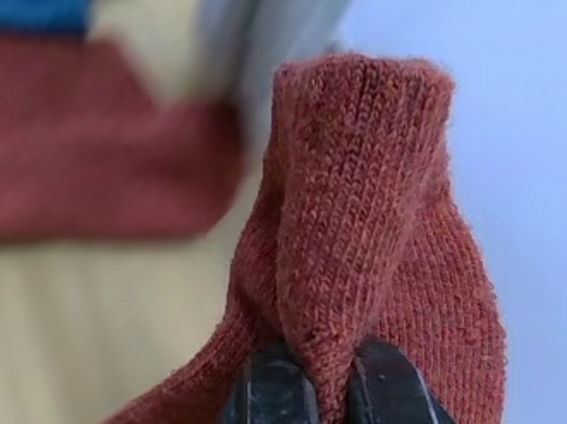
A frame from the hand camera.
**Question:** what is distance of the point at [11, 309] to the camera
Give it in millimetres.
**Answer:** About 207 millimetres.

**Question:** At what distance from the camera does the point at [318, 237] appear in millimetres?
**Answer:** Looks like 87 millimetres.

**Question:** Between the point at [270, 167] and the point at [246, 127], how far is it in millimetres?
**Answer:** It's about 175 millimetres.

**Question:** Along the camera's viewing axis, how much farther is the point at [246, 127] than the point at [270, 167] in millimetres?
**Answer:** Close to 173 millimetres.

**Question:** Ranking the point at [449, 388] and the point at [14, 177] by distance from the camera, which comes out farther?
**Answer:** The point at [14, 177] is the farther one.

